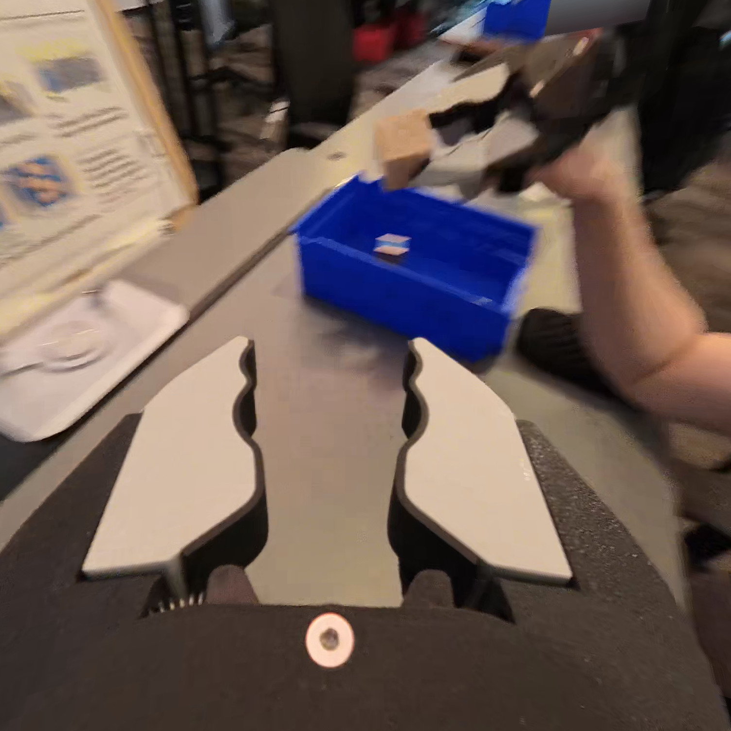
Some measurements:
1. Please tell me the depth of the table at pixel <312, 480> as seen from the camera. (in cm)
38.6
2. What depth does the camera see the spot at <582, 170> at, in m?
0.340
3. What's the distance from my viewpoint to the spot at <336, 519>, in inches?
14.4
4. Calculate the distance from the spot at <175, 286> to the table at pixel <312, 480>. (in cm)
34.6
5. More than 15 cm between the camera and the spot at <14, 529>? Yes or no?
yes
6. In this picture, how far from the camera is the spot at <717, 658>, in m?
0.364
